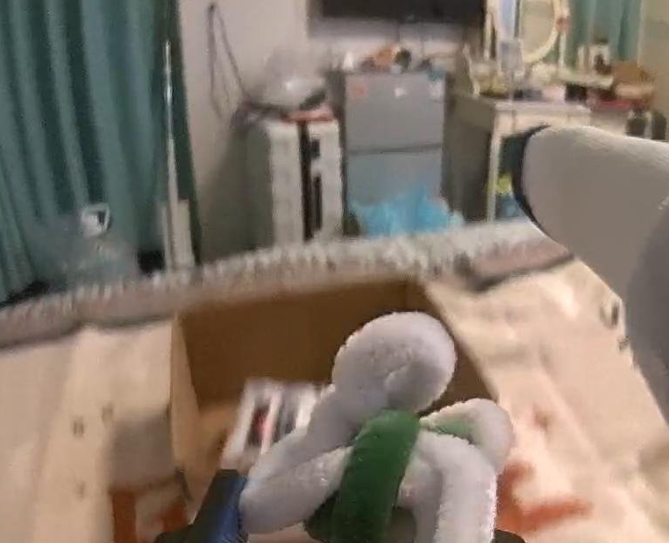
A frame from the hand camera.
Prompt: Find the real distance, not the image one, between the spot at pixel (51, 56) and the spot at pixel (399, 56).
A: 0.69 m B: 2.69 m C: 1.36 m D: 5.30 m
Response: C

Prompt: what is distance between the spot at pixel (488, 195) and the spot at pixel (638, 79)
A: 0.49 m B: 0.99 m
Response: B

Prompt: Which is farther from the spot the photo was taken from, the spot at pixel (238, 521) or the spot at pixel (638, 79)?
A: the spot at pixel (638, 79) B: the spot at pixel (238, 521)
Response: A

Prompt: Depth-wise, which is further back, the spot at pixel (240, 249) or the spot at pixel (112, 38)?
A: the spot at pixel (240, 249) B: the spot at pixel (112, 38)
Response: A

Prompt: What is the distance between the spot at pixel (238, 521) and the spot at pixel (112, 38), measured point to point?
A: 2.25 m B: 5.97 m C: 9.73 m D: 3.67 m
Response: A

Prompt: Depth of the spot at pixel (399, 56) from the viewer?
A: 3.93 m B: 1.96 m C: 0.98 m D: 0.49 m
Response: B

Prompt: What's the depth to the spot at pixel (488, 195)?
A: 2.17 m B: 3.44 m
Response: A

